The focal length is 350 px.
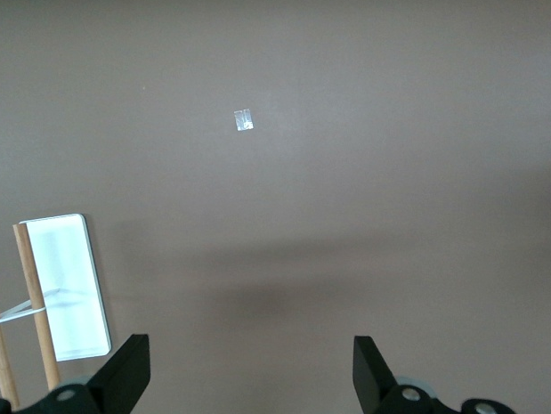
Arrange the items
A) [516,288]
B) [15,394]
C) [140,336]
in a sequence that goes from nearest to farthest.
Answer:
1. [140,336]
2. [15,394]
3. [516,288]

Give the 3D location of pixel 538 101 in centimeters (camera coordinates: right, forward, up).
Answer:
(39.8, 51.9, 16.0)

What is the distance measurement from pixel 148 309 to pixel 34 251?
0.680 ft

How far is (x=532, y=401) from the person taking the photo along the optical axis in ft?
1.885

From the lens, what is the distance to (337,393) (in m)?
0.579

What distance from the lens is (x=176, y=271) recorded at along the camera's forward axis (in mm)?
560

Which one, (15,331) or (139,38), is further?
(15,331)

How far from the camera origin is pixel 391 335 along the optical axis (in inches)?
22.30

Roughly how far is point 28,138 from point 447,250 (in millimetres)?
689

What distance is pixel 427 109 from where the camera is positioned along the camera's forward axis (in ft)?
1.717

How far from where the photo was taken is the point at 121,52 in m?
0.522

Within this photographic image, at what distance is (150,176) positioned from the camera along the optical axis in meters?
0.543

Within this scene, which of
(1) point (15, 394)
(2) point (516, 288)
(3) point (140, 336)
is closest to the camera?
(3) point (140, 336)

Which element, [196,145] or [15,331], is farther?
[15,331]

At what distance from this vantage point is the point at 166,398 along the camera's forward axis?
58.7cm

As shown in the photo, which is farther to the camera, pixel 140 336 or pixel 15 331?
pixel 15 331

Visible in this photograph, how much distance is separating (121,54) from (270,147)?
26.5cm

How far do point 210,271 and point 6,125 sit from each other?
39.3 cm

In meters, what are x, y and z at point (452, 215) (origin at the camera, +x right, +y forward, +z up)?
(0.280, 0.542, -0.014)

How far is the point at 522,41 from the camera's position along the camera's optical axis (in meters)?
0.510

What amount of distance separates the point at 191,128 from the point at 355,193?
0.273 m

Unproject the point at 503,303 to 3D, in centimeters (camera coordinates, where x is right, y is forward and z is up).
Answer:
(37.3, 55.8, -15.7)

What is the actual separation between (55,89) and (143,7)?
0.185 meters
